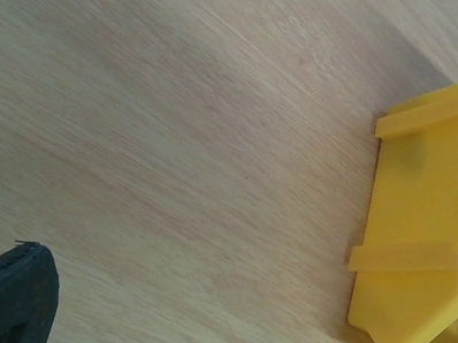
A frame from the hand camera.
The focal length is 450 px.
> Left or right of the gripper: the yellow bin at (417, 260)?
Right, as far as I can tell.
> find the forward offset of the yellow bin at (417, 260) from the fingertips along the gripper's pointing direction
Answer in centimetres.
9.3 centimetres along the approach axis.
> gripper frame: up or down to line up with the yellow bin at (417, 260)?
It's down.
